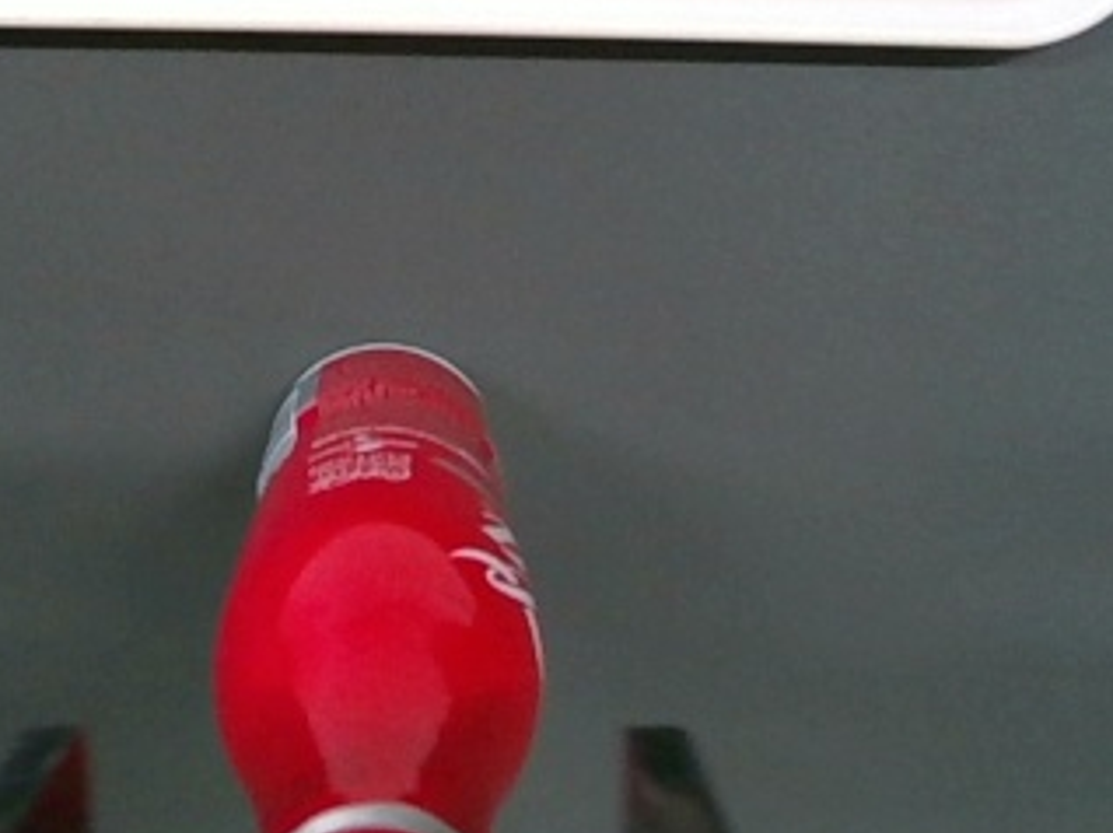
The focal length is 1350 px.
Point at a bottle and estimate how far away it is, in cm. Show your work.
Pixel: (379, 624)
Endpoints: (225, 743), (530, 743)
Apparent size = 530 - 225 = 305 px
Real size ≈ 4.0 cm
Distance = focal length × real size / apparent size = 1350 × 4.0 / 305 = 17.7 cm
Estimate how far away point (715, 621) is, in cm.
33.0
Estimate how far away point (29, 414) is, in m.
0.311
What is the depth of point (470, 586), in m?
0.186
